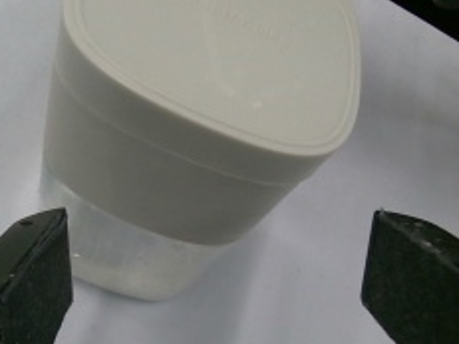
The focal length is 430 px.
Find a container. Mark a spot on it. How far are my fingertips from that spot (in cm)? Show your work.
Where the fingertips would meet: pixel (213, 238), depth ~ 11.2 cm
Container: pixel (205, 92), depth ~ 9.4 cm
Ahead = object depth - fingertip depth = 9.4 - 11.2 = -1.8 cm
Right of the fingertips ~ -0.3 cm
Down from the fingertips ~ -3.2 cm
Straight-line distance = sqrt(ahead**2 + right**2 + down**2) = sqrt((-1.8)**2 + (-0.3)**2 + (-3.2)**2) = 3.7 cm
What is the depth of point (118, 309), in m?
0.184
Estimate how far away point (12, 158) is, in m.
0.198
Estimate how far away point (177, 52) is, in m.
0.096
